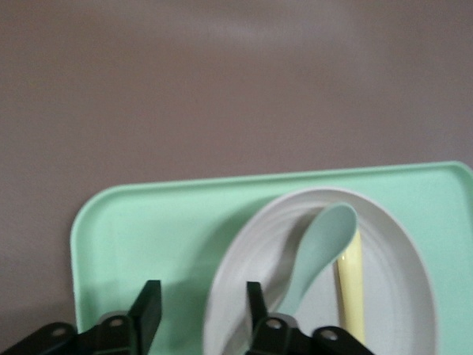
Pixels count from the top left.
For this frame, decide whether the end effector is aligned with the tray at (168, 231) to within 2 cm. no
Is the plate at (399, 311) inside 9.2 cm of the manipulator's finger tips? no
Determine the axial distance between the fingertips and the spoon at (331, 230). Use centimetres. about 5.6 cm
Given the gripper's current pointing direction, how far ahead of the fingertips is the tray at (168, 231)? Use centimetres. about 4.8 cm
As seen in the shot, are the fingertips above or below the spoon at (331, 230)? below
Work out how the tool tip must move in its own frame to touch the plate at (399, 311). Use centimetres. 15.7 cm right, then 4.2 cm down, then 8.4 cm forward
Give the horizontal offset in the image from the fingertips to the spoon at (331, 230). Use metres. 0.088 m right
